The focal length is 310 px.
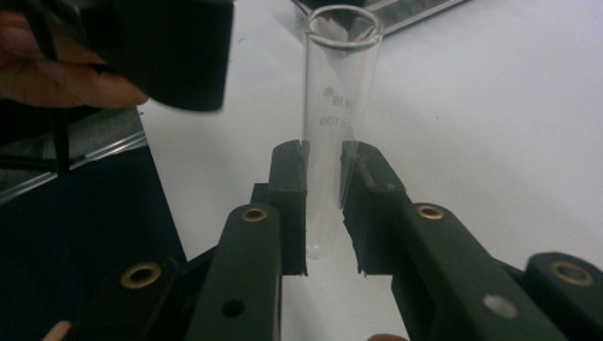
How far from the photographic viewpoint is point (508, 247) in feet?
0.576

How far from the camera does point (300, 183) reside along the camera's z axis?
81 mm

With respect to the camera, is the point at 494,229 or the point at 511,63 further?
the point at 511,63

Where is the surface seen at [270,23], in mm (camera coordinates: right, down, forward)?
(-35, -176, 364)

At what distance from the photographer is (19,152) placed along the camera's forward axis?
1217 millimetres

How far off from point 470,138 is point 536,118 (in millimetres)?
55

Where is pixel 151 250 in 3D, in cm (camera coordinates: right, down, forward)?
(-12.5, 6.7, 25.8)

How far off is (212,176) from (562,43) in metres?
0.329

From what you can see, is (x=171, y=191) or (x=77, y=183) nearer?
(x=171, y=191)

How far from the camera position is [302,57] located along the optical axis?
0.314m

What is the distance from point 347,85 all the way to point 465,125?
0.664 ft

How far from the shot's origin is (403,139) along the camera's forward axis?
0.233m

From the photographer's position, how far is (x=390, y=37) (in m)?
0.316

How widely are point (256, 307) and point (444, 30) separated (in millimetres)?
344

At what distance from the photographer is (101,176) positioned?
0.298 m

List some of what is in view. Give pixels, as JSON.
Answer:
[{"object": "clear glass test tube", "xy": [334, 135]}]

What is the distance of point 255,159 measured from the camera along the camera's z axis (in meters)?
0.241
